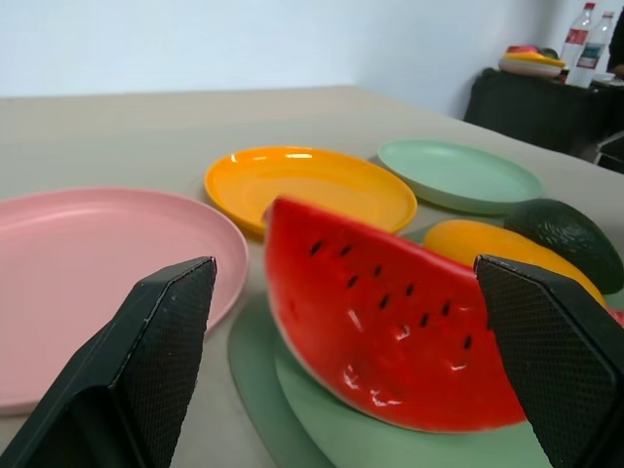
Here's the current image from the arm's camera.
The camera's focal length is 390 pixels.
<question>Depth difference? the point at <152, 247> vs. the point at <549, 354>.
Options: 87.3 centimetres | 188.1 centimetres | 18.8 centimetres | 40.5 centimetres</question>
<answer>18.8 centimetres</answer>
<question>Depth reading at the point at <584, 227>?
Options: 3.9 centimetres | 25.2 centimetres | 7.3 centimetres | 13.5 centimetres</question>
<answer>25.2 centimetres</answer>
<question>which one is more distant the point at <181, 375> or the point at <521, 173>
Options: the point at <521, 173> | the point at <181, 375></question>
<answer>the point at <521, 173></answer>
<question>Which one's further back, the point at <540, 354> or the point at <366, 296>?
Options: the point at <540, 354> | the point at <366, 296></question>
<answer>the point at <366, 296></answer>
